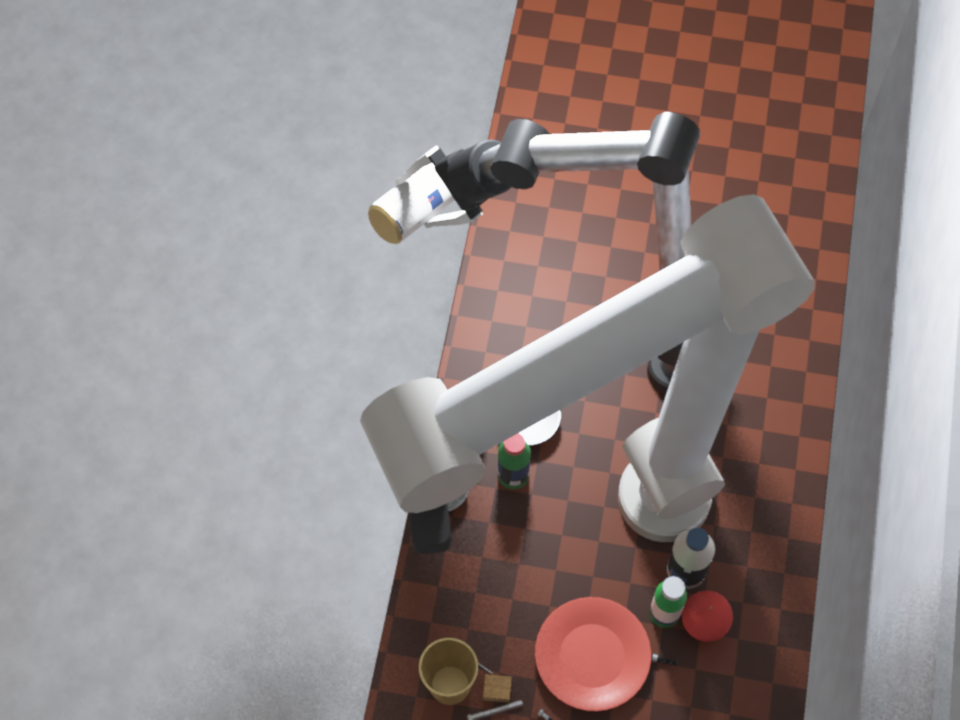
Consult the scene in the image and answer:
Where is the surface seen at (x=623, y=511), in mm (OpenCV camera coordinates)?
(209, 220, 2342)

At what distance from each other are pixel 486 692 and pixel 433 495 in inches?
22.35

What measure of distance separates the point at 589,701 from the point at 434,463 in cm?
66.1

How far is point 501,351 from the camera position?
247.8cm

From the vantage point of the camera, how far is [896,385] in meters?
2.520

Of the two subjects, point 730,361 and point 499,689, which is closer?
point 730,361

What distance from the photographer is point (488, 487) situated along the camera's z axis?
2383mm

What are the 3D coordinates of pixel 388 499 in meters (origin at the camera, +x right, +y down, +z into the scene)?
(-0.186, 0.284, 3.283)

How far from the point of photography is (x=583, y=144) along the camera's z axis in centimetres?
195.3

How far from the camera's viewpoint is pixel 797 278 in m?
1.684

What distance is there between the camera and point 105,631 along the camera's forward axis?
3.170 metres

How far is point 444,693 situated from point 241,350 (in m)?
1.356

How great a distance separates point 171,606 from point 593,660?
1.205 metres

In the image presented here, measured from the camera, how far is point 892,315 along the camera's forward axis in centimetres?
266.5

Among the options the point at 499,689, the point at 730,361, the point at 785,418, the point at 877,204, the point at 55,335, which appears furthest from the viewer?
the point at 55,335

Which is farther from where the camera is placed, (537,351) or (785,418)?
(785,418)

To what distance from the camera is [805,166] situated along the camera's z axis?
2615 mm

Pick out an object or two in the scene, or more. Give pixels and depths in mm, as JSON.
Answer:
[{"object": "hex key", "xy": [494, 710], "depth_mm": 2235}]
